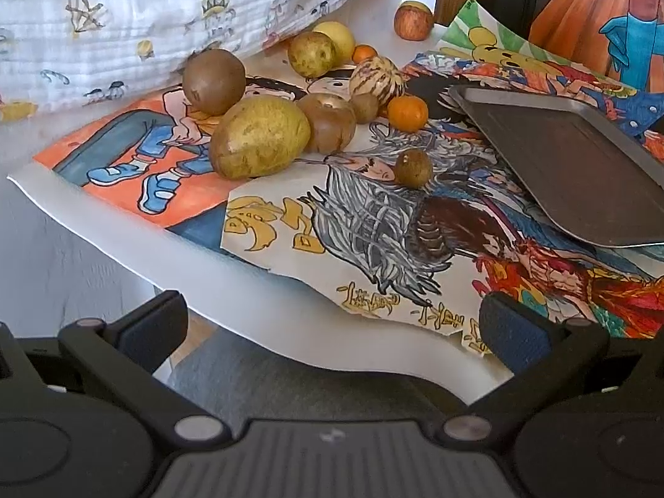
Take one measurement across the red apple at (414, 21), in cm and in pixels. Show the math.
Real size ≈ 6.5 cm
Opposite edges: (394, 17), (433, 25)
Size in the image = √((433 - 394)² + (25 - 17)²) = 40 px
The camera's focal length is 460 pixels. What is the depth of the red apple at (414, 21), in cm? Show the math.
Depth = focal length · real size / size in the image = 460 · 6.5 / 40 = 74.8 cm
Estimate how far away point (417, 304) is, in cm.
20.4
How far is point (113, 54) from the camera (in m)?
0.300
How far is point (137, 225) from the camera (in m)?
0.246
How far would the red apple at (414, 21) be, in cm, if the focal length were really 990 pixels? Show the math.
Depth = focal length · real size / size in the image = 990 · 6.5 / 40 = 160.9 cm
